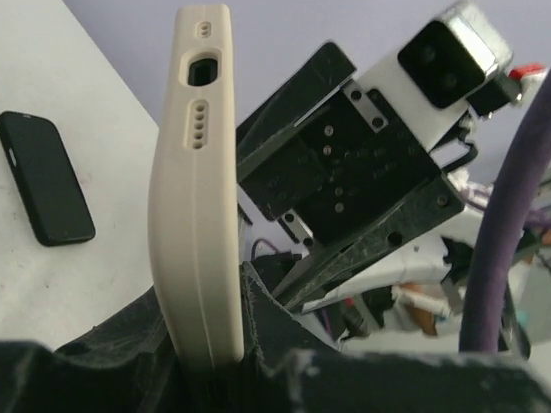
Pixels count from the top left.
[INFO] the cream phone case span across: 1.3 cm.
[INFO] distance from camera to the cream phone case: 6.4 cm.
